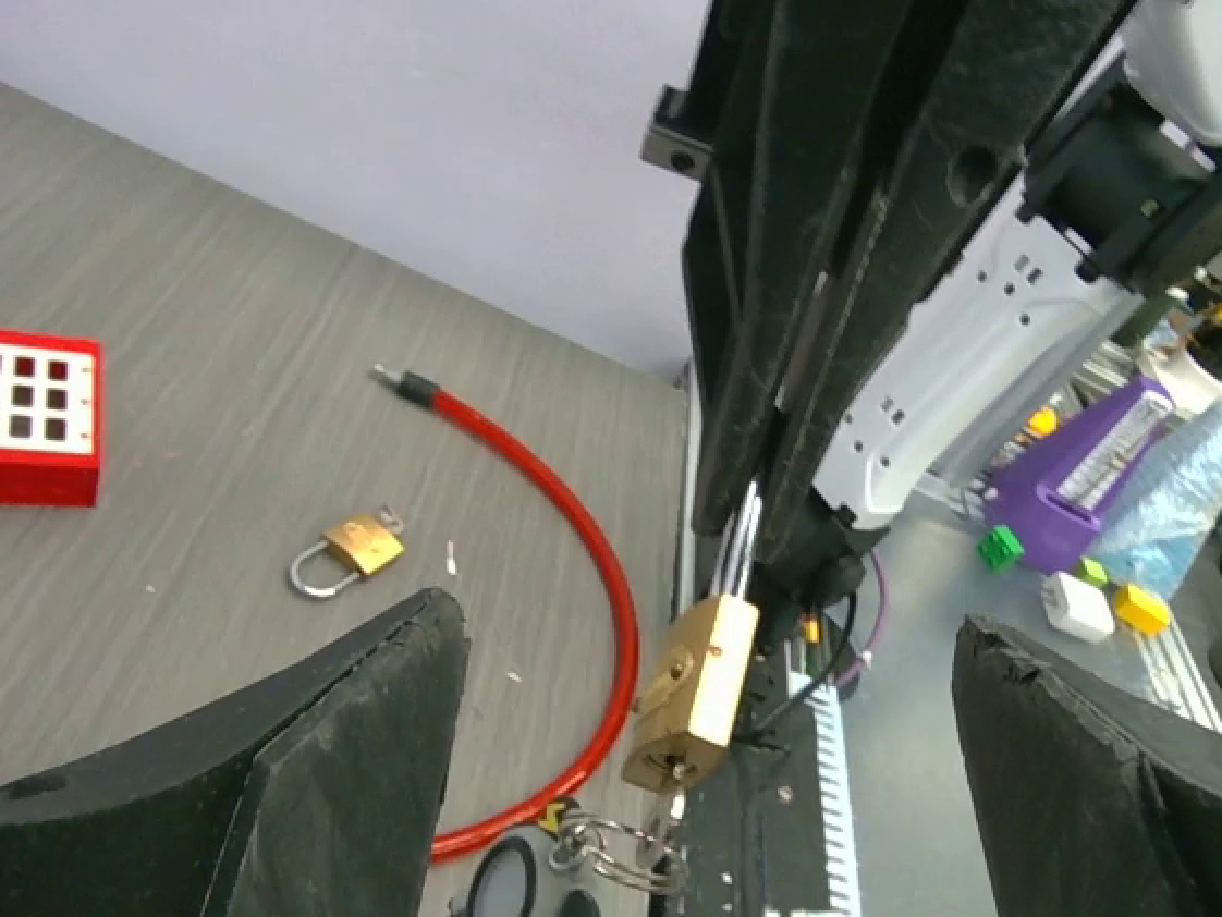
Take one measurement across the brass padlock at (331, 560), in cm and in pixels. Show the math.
Actual size ≈ 7.4 cm
Endpoints: (291, 582), (401, 524)
Size in the image = √((401 - 291)² + (582 - 524)²) = 124 px
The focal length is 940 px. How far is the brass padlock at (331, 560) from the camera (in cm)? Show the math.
Distance from the camera = focal length × actual size / size in the image = 940 × 7.4 / 124 = 56.1 cm
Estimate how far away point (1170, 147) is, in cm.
46.7
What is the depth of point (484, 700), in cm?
53.7
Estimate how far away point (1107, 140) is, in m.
0.471
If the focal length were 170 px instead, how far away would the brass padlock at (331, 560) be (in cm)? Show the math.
Distance from the camera = focal length × actual size / size in the image = 170 × 7.4 / 124 = 10.1 cm
